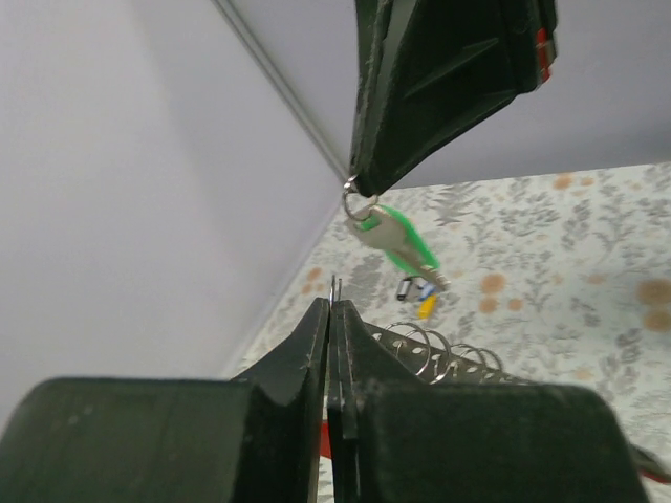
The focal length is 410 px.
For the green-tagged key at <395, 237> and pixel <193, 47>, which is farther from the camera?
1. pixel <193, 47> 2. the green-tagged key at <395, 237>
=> 1
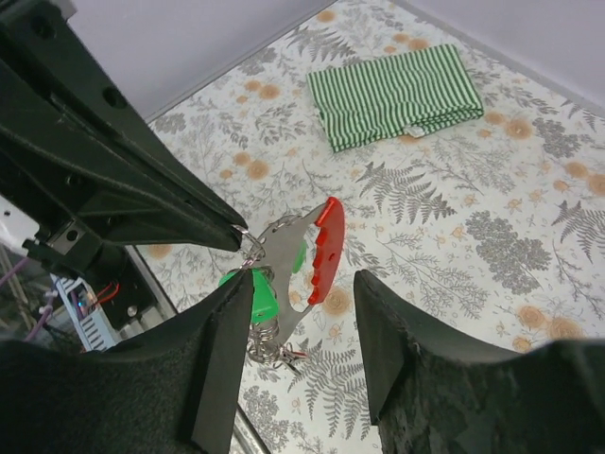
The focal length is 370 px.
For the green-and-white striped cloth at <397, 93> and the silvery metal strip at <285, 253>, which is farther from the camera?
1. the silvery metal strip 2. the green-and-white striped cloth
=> 2
